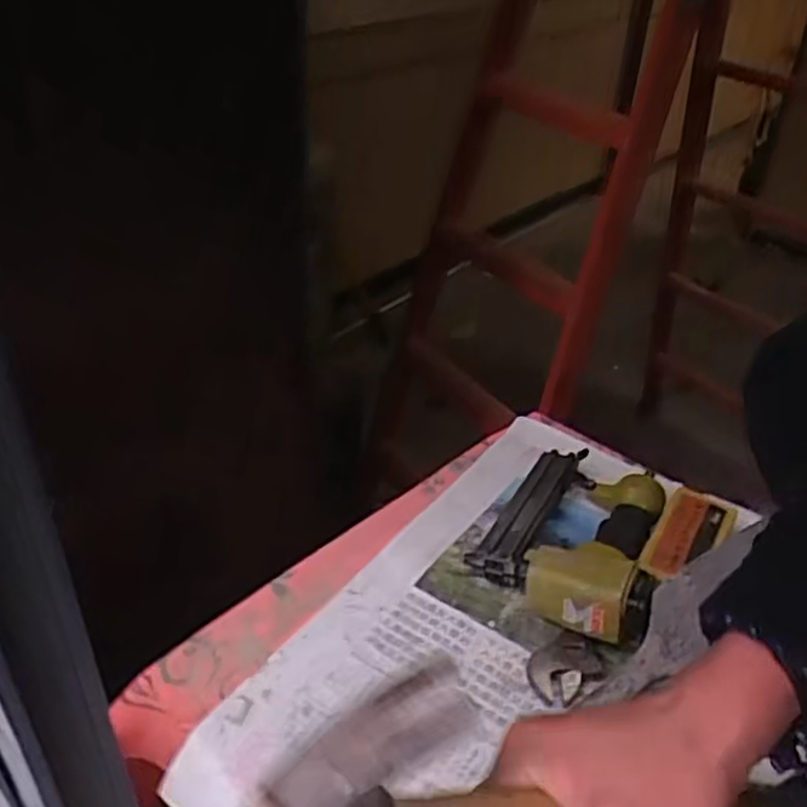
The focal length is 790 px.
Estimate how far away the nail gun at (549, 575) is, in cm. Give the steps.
Opposite edges: (464, 556), (646, 623)
Actual size ≈ 19.6 cm
Apparent size = sqrt((646 - 464)^2 + (623 - 556)^2) = 194 px
Depth = focal length * actual size / apparent size = 790 * 19.6 / 194 = 79.8 cm
